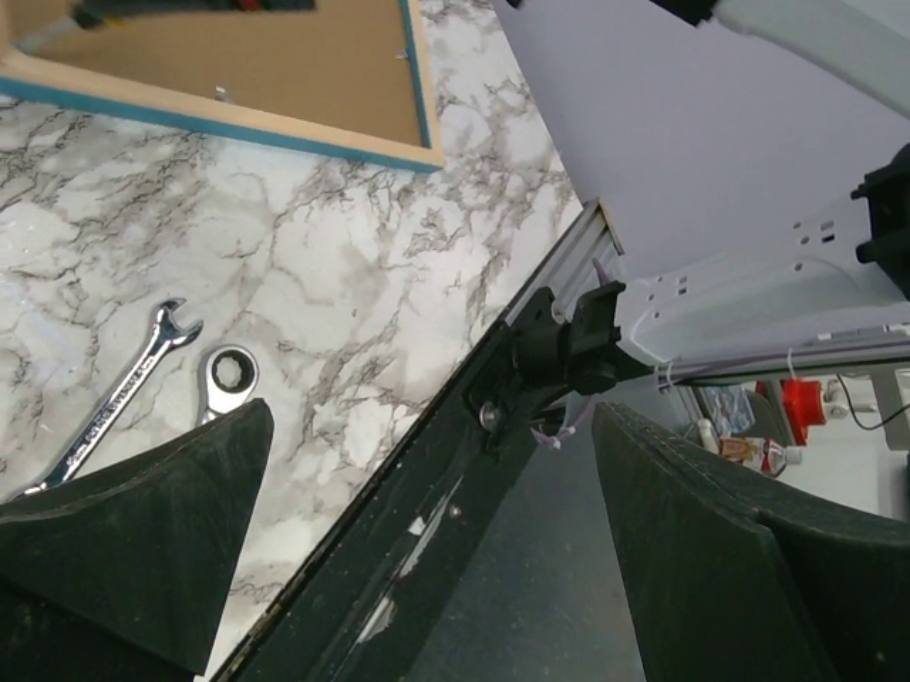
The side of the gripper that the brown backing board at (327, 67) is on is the left.
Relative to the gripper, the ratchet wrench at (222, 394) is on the left.
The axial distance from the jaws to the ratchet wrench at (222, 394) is 0.120 metres.
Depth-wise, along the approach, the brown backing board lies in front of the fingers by 0.376 metres.
